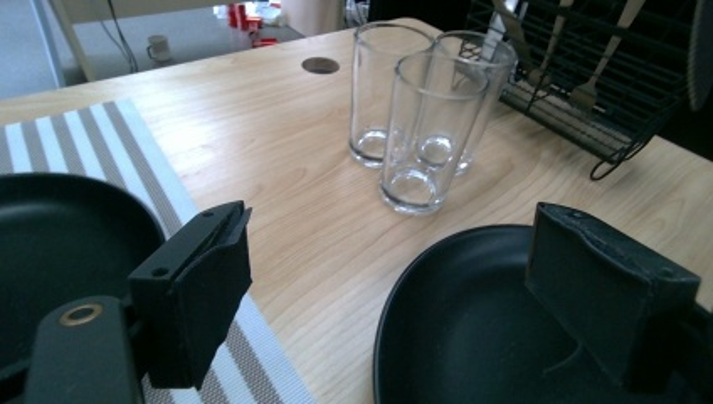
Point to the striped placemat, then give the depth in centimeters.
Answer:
(86, 142), 32.6 centimeters

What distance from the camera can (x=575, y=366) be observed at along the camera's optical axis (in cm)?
21.4

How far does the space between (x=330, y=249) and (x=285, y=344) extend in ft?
0.247

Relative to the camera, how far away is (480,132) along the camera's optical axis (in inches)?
12.17

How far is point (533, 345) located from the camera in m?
0.218

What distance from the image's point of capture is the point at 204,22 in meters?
2.163

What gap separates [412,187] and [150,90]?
1.027ft

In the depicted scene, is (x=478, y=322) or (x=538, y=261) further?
(x=478, y=322)

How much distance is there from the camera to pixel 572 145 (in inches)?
15.62

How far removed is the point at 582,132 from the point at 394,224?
258mm

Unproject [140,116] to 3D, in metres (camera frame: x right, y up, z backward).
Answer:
(-0.214, 0.084, -0.360)

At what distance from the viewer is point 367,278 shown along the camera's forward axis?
254mm

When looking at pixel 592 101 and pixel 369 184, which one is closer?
pixel 369 184

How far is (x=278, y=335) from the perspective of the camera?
8.65 inches

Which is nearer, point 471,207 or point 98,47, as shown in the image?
point 471,207

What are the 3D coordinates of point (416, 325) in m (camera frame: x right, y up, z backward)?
(0.034, -0.070, -0.206)

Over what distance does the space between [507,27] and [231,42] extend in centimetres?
195.9

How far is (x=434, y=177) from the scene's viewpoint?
273mm
